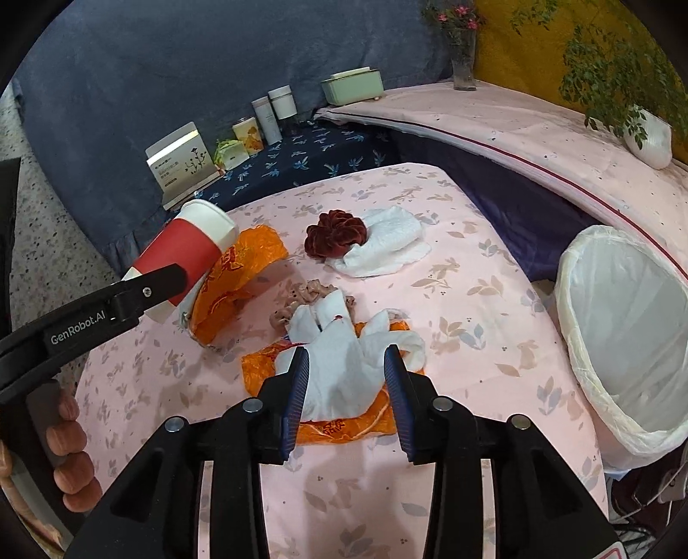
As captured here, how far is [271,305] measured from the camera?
269 mm

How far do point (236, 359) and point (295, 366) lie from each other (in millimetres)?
157

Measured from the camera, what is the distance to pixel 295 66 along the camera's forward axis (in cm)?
70.7

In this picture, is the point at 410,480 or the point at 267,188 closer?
the point at 410,480

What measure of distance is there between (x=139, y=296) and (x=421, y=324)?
201mm

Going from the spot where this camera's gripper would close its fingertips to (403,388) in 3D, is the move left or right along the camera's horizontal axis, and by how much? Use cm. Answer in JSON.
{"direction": "right", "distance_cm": 1.9}

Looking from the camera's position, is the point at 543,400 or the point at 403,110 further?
the point at 403,110

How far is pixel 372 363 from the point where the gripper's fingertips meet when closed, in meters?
0.041

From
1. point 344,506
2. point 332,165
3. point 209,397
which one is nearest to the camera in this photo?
point 344,506

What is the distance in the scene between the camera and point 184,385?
225 millimetres

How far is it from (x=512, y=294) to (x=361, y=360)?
14.6cm

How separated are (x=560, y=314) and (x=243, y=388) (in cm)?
27.8

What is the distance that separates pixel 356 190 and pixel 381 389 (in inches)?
12.20

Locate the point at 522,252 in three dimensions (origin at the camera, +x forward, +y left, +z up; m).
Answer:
(0.590, -0.468, 0.097)

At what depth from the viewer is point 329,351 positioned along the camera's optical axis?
0.582 feet

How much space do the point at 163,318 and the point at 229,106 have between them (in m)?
0.914

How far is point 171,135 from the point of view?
669 mm

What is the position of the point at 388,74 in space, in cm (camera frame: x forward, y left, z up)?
(83.4, -17.8, 89.2)

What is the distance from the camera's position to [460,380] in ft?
0.567

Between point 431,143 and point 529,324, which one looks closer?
point 529,324

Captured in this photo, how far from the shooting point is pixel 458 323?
8.03 inches

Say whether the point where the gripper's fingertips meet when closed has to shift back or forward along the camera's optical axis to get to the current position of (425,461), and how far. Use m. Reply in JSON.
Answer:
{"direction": "back", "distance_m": 0.064}

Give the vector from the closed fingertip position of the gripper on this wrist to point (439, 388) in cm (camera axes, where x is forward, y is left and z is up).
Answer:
(4.5, -6.6, -3.5)

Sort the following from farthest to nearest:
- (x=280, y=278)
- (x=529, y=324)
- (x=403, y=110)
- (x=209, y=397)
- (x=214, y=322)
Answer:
(x=403, y=110) > (x=280, y=278) > (x=214, y=322) > (x=209, y=397) > (x=529, y=324)

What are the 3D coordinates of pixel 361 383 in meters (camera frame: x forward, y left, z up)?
(0.161, -0.010, -0.059)

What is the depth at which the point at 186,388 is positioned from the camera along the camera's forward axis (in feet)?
0.730

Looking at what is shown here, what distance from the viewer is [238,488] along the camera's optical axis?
46mm
